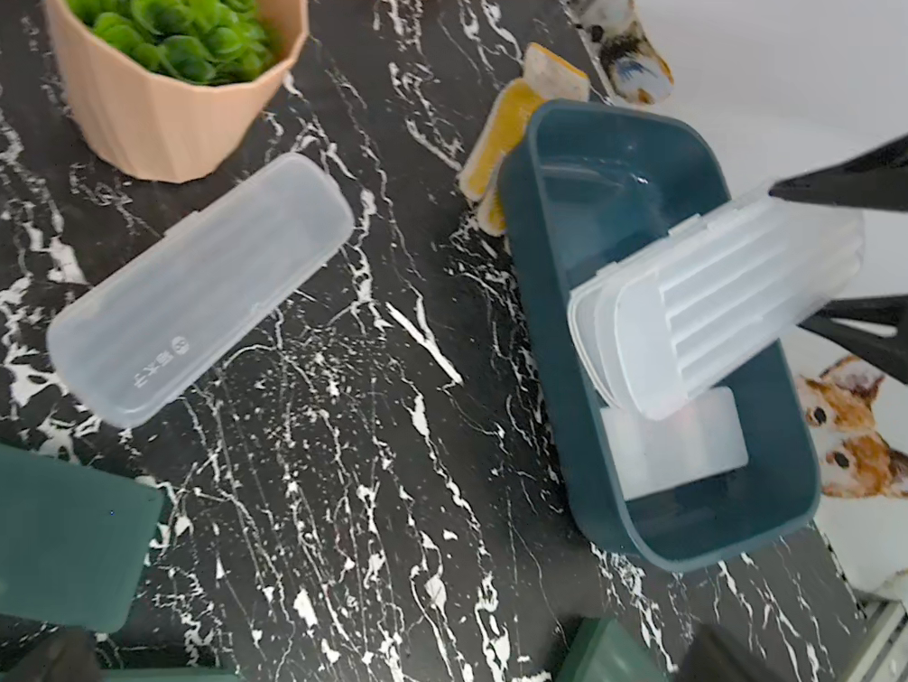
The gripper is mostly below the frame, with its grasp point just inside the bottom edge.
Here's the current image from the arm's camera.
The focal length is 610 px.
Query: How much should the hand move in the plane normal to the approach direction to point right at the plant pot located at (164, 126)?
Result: Shift 125 mm left and 25 mm up.
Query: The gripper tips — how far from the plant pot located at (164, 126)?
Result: Something like 302 mm.
